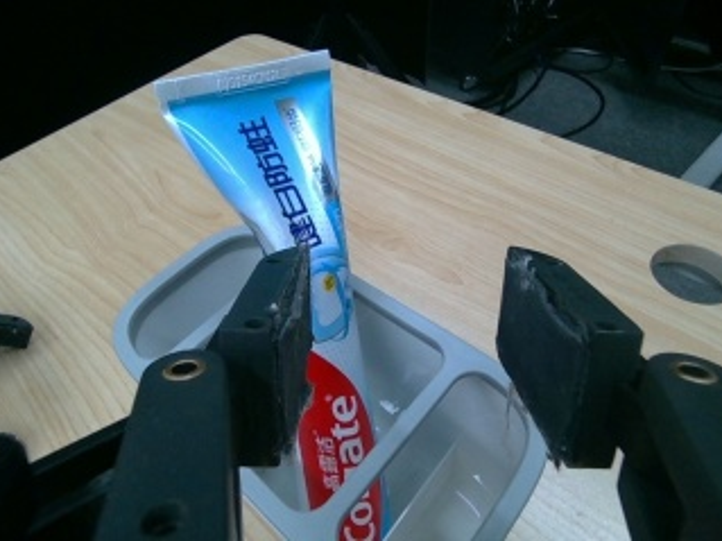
Q: From the viewpoint of this shot, is the toothpaste tube at (x=277, y=202) under 90 mm away? (yes/no)
A: No.
Q: From the viewpoint of this shot, is the point at (x=521, y=354) under 200 mm away? (yes/no)
A: Yes.
Q: From the viewpoint of this shot, is the point at (x=426, y=342) under 200 mm away? (yes/no)
A: Yes.
Q: From the viewpoint of this shot, is the point at (x=657, y=295) under 200 mm away? (yes/no)
A: No.
